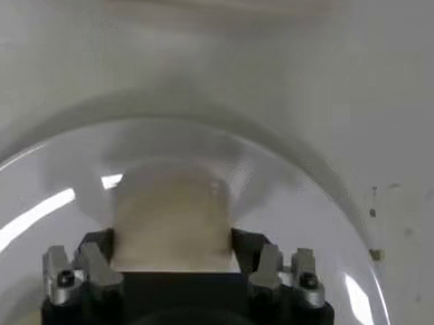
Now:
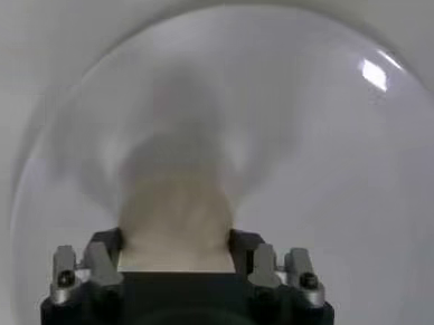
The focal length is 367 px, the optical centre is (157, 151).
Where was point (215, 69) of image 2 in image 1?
[86, 189]
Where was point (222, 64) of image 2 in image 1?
[92, 183]
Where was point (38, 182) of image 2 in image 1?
out of view
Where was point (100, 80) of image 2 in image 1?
out of view
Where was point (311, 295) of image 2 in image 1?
on the gripper
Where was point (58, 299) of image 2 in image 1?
on the gripper
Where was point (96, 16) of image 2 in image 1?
out of view
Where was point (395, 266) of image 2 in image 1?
out of view
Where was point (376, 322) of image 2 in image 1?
out of view
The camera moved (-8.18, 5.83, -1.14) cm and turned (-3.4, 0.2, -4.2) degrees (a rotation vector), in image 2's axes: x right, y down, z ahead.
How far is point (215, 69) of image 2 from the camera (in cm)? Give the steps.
Match in image 1: (86, 189)
Lens distortion: small
Without the rotation = (86, 189) rotated by (3.4, -0.2, 4.2) degrees = (83, 162)
Disparity in x = 83 - 215 = -132 px
Pixels from centre = 83 - 157 = -74 px
Depth = (focal length × move right - pixels from centre × move ahead) / disparity = (367 × (-8.18) - (-74) × (-1.14)) / (-132) = (-3002.06 - 84.36) / (-132) = -3086.42 / (-132) = 23.4 cm
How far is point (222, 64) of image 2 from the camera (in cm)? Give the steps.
Match in image 1: (92, 183)
Lens distortion: small
Without the rotation = (92, 183) rotated by (3.4, -0.2, 4.2) degrees = (90, 156)
Disparity in x = 90 - 222 = -132 px
Pixels from centre = 90 - 157 = -67 px
Depth = (focal length × move right - pixels from centre × move ahead) / disparity = (367 × (-8.18) - (-67) × (-1.14)) / (-132) = (-3002.06 - 76.38) / (-132) = -3078.44 / (-132) = 23.3 cm
